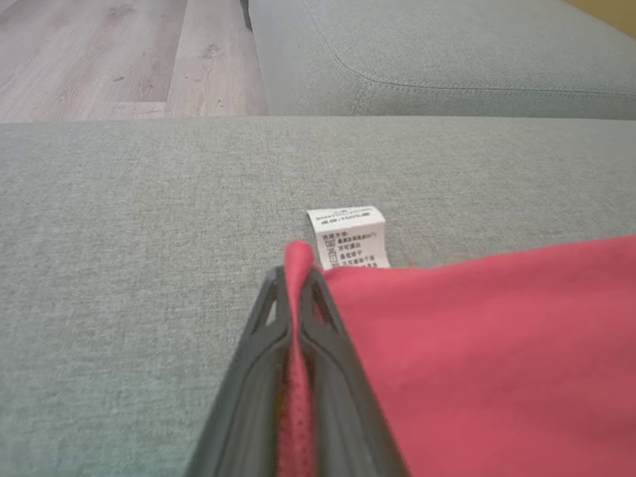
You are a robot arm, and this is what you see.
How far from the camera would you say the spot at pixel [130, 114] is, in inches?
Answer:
34.4 in
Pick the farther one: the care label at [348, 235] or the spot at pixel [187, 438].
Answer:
the care label at [348, 235]
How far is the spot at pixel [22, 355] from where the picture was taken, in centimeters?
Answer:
10.0 cm
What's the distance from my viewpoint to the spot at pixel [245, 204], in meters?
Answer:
0.158 m
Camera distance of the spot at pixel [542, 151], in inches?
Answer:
8.9 in
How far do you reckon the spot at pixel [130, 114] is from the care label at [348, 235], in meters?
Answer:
0.925 m
